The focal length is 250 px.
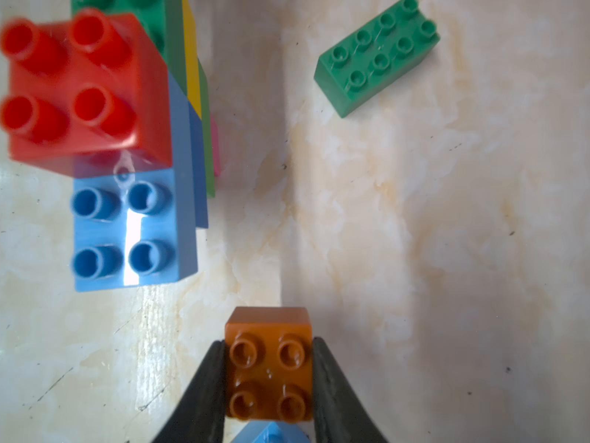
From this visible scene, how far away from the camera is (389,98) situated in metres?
0.163

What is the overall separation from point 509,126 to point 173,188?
0.202 metres

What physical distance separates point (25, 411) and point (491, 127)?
318mm

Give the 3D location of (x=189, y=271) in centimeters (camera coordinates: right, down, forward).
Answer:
(-3.5, 1.5, 7.8)

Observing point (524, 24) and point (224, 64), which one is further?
point (524, 24)

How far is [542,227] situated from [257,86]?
0.192 meters

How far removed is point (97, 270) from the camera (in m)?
0.063

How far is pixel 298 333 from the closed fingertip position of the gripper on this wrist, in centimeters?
1.5

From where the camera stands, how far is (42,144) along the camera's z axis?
0.054 metres

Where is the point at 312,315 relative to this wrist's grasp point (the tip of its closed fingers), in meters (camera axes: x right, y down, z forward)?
(0.019, 0.002, 0.052)

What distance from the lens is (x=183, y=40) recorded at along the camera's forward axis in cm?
9.9

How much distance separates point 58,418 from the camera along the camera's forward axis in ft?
0.423

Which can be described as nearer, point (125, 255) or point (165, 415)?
point (125, 255)

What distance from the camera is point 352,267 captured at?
0.152 meters

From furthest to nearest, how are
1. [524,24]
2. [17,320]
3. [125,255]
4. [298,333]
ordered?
[524,24]
[17,320]
[298,333]
[125,255]

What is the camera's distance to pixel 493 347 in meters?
0.157

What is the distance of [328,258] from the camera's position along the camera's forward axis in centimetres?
15.1

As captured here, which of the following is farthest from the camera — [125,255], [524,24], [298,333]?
[524,24]

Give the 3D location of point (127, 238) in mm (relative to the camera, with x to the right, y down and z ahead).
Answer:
(-50, 5, 69)

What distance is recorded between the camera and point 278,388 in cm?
8.9

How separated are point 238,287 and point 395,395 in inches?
4.17

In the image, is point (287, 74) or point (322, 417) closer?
point (322, 417)

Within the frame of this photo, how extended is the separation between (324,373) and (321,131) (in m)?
0.124

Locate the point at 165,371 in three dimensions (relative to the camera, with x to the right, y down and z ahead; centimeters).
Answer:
(-7.5, 8.0, 13.7)

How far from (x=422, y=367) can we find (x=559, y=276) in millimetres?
97

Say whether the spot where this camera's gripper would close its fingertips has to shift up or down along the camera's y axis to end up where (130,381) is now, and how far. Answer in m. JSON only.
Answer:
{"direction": "down", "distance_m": 0.037}

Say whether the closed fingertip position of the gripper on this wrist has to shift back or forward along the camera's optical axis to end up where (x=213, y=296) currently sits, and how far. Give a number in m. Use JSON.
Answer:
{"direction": "forward", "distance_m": 0.047}
